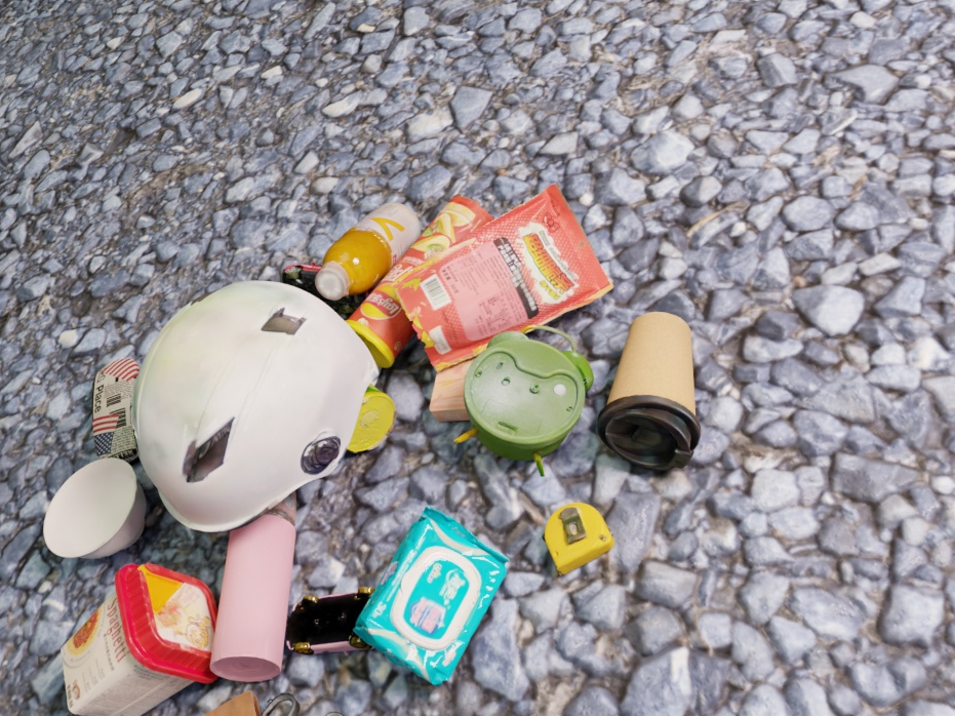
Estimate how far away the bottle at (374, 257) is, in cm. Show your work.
Opposite edges: (321, 296), (411, 208)
Physical span ≈ 14.6 cm
Span in the image = sqrt((411 - 321)^2 + (296 - 208)^2) = 126 px
Focal length ≈ 940 px
Depth = focal length * physical span / span in the image = 940 * 14.6 / 126 = 108.9 cm
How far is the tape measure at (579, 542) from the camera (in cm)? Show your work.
Opposite edges: (547, 549), (605, 521)
Physical span ≈ 5.8 cm
Span in the image = sqrt((605 - 547)^2 + (549 - 521)^2) = 64 px
Depth = focal length * physical span / span in the image = 940 * 5.8 / 64 = 85.2 cm
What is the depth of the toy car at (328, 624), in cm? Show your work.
Opposite edges: (286, 645), (369, 645)
Physical span ≈ 7.8 cm
Span in the image = 369 - 286 = 83 px
Depth = focal length * physical span / span in the image = 940 * 7.8 / 83 = 88.3 cm
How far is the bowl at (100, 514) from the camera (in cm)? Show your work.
Opposite edges: (47, 508), (146, 507)
Physical span ≈ 11.0 cm
Span in the image = sqrt((146 - 47)^2 + (508 - 507)^2) = 99 px
Depth = focal length * physical span / span in the image = 940 * 11.0 / 99 = 104.4 cm
